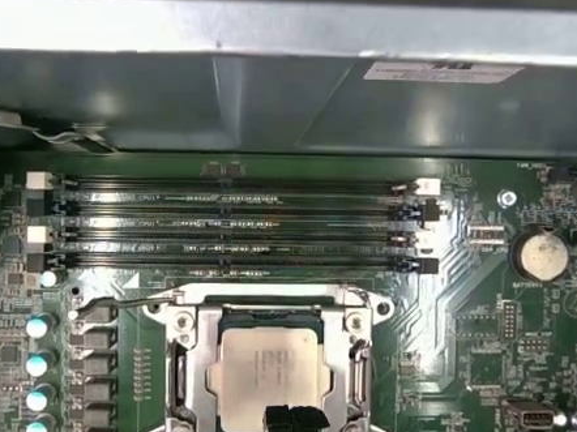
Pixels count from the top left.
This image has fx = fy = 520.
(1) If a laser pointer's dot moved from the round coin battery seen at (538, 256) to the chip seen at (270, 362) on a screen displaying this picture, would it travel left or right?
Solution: Left.
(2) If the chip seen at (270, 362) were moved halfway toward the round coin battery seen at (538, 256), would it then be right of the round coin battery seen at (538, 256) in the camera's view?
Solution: No.
